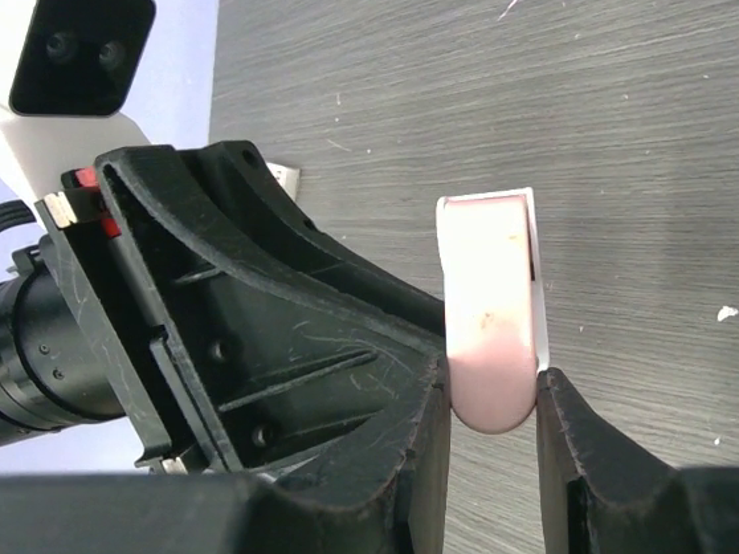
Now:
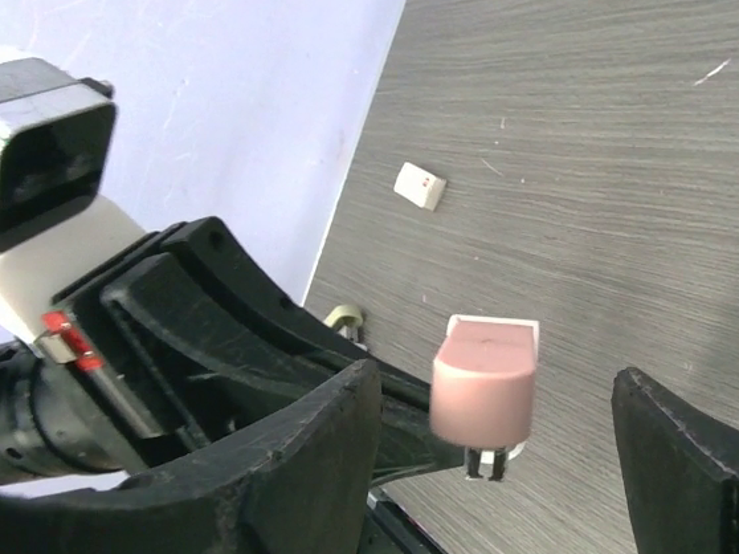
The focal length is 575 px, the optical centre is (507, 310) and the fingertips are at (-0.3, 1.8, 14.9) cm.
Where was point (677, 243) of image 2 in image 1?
[515, 173]
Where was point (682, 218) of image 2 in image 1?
[515, 148]
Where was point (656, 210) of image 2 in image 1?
[491, 147]
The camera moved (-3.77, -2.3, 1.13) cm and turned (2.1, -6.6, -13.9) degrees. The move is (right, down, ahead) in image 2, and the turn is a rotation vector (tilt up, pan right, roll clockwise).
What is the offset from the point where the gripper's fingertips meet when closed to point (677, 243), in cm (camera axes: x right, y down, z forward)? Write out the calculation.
Match in image 1: (515, 173)
Lens distortion: small
Without the rotation = (515, 173) rotated by (-2.1, 6.6, 13.9) degrees = (611, 207)
Disparity in x = 611 - 677 = -66 px
Pixels from centre = 611 - 507 = 104 px
Depth = (focal length × move right - pixels from centre × move ahead) / disparity = (575 × (-3.77) - 104 × 1.13) / (-66) = (-2167.75 - 117.52) / (-66) = -2285.27 / (-66) = 34.6 cm
Right of the camera = (x - centre x) × depth / focal length = (677 - 507) × 34.6 / 575 = 10.2 cm
Down from the camera = (y - centre y) × depth / focal length = (243 - 310) × 34.6 / 575 = -4.0 cm
Offset = (right, down, depth) - fingertips = (10.2, -4.0, 34.6) - (-0.3, 1.8, 14.9) = (10.5, -5.8, 19.7) cm
Would closing now pinch that exact spot? no
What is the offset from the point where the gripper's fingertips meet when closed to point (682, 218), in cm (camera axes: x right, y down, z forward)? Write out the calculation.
Match in image 1: (515, 148)
Lens distortion: small
Without the rotation = (515, 148) rotated by (-2.1, 6.6, 13.9) degrees = (617, 183)
Disparity in x = 617 - 682 = -65 px
Pixels from centre = 617 - 507 = 110 px
Depth = (focal length × move right - pixels from centre × move ahead) / disparity = (575 × (-3.77) - 110 × 1.13) / (-65) = (-2167.75 - 124.3) / (-65) = -2292.05 / (-65) = 35.3 cm
Right of the camera = (x - centre x) × depth / focal length = (682 - 507) × 35.3 / 575 = 10.7 cm
Down from the camera = (y - centre y) × depth / focal length = (218 - 310) × 35.3 / 575 = -5.6 cm
Offset = (right, down, depth) - fingertips = (10.7, -5.6, 35.3) - (-0.3, 1.8, 14.9) = (11.0, -7.4, 20.4) cm
Would closing now pinch that exact spot? no
